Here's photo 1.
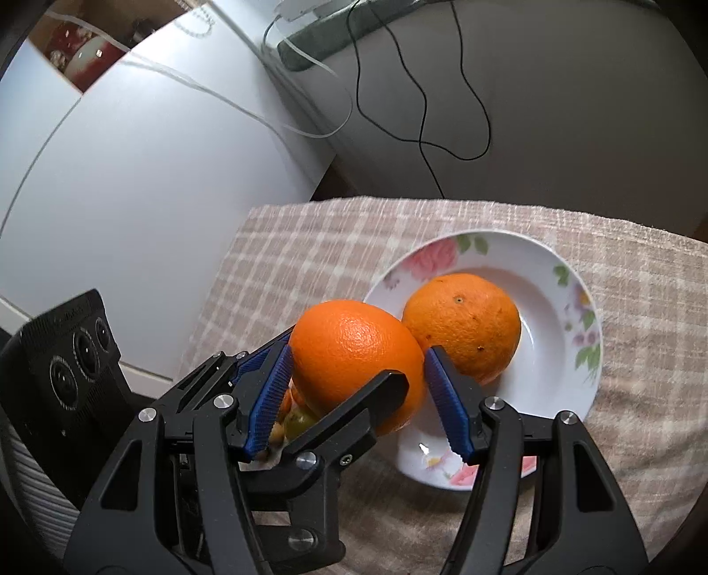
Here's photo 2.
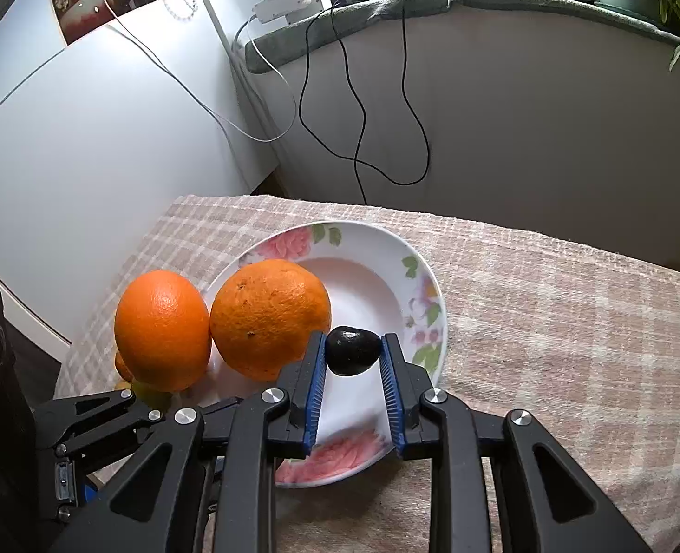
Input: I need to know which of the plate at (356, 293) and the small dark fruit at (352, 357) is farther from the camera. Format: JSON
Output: {"estimate": "plate"}
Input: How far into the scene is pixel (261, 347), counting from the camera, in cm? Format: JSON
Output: {"estimate_cm": 13.6}
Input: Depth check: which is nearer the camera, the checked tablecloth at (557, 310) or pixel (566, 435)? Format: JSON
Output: {"estimate": "pixel (566, 435)"}
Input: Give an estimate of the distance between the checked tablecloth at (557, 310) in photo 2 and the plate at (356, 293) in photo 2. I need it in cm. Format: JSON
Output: {"estimate_cm": 13.8}
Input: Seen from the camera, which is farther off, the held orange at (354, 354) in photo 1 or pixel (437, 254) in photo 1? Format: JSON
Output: {"estimate": "pixel (437, 254) in photo 1"}
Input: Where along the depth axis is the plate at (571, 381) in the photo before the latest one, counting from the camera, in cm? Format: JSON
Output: {"estimate_cm": 11.9}
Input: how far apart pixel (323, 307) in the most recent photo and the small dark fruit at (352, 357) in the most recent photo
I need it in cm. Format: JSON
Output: {"estimate_cm": 4.3}
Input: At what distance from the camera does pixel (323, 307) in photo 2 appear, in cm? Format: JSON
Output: {"estimate_cm": 15.1}
